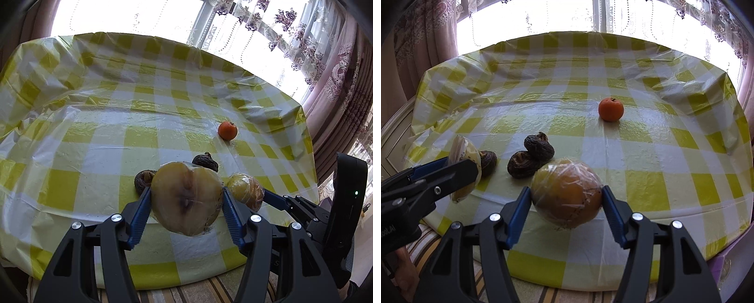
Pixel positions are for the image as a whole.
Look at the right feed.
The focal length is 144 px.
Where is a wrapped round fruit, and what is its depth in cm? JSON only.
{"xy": [566, 192], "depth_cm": 10.3}
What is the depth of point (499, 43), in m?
0.43
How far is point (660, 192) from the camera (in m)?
0.14
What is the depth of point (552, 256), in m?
0.11
